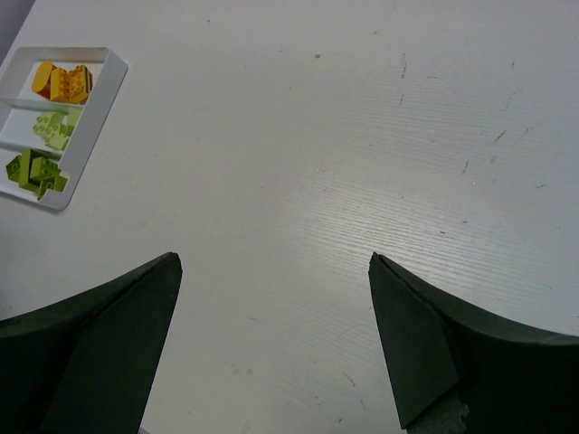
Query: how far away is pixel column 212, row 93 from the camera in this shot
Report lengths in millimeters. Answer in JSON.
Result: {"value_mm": 490}
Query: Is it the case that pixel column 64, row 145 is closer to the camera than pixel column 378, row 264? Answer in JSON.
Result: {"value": false}
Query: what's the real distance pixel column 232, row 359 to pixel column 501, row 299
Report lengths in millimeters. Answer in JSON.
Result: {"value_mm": 264}
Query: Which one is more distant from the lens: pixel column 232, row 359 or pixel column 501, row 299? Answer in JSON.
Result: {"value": "pixel column 232, row 359"}
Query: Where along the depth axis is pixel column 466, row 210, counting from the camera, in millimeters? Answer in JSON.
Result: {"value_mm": 330}
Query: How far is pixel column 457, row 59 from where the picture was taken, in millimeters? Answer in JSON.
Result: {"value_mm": 376}
